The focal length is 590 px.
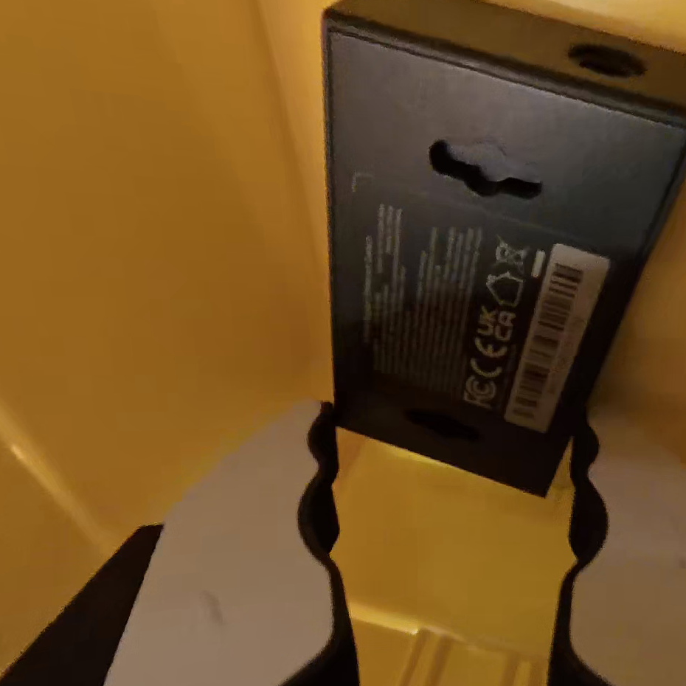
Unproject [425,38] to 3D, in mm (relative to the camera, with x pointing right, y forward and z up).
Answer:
(12, 87, 38)

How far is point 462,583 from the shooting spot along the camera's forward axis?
15.1cm

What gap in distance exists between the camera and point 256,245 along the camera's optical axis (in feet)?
0.476

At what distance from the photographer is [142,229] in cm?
12.3

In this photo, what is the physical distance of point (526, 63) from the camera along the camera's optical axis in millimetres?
82

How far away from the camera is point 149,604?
0.078 metres

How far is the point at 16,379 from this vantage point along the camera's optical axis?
109 mm

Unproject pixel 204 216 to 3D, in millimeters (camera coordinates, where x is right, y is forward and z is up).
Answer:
(-25, 133, 23)

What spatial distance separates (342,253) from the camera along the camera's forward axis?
0.368ft

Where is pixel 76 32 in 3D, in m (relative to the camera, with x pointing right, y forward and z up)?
(-0.036, 0.107, 0.043)

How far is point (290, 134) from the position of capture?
0.131 m

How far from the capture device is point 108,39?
0.111m
